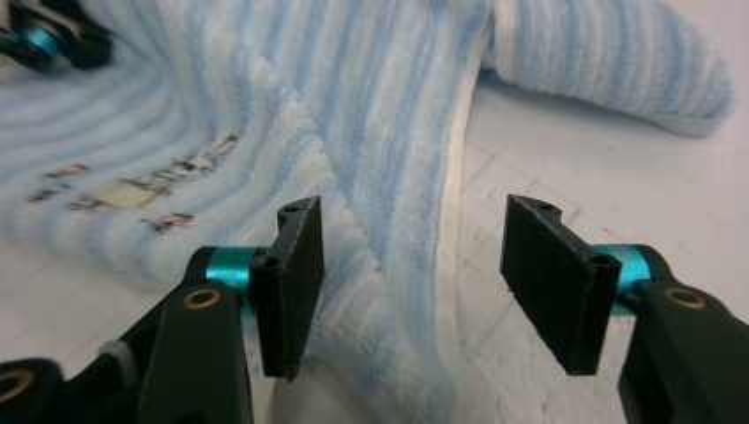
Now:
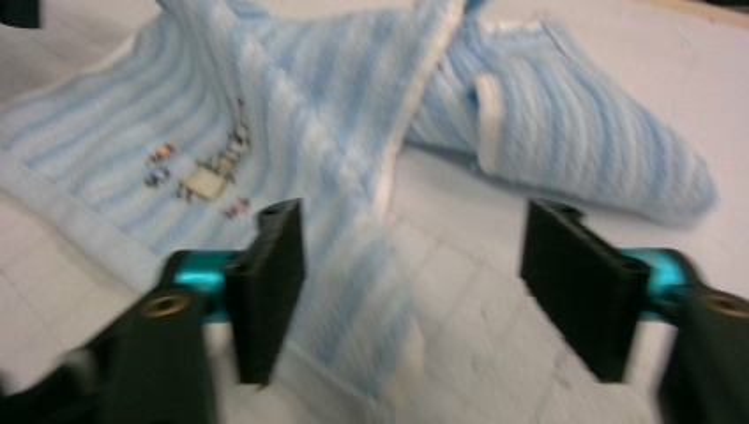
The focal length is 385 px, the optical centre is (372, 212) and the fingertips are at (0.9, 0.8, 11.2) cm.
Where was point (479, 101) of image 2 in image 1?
[495, 16]
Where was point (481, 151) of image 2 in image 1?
[498, 62]
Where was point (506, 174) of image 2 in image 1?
[522, 82]
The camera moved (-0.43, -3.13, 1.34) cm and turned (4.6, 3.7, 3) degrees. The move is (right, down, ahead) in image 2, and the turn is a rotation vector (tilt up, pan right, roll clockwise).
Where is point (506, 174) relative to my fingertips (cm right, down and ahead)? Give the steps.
Match in image 1: (522, 82)
Lens distortion: small
Without the rotation = (522, 82) rotated by (-4.6, -3.7, -3) degrees = (485, 111)
Parallax in y = 111 - 174 = -63 px
Pixels from centre = 111 - 212 = -101 px
Depth = (focal length · move down - pixels from centre · move ahead) / parallax = (385 · (-3.13) - (-101) · 1.34) / (-63) = (-1205.05 - (-135.34)) / (-63) = -1069.71 / (-63) = 17.0 cm
Right of the camera = (x - centre x) · depth / focal length = (506 - 372) · 17.0 / 385 = 5.9 cm
Down from the camera = (y - centre y) · depth / focal length = (174 - 212) · 17.0 / 385 = -1.7 cm
From the fingertips = (right, down, depth) - fingertips = (5.9, -1.7, 17.0) - (0.9, 0.8, 11.2) = (5.0, -2.5, 5.8) cm
Between the fingers? no
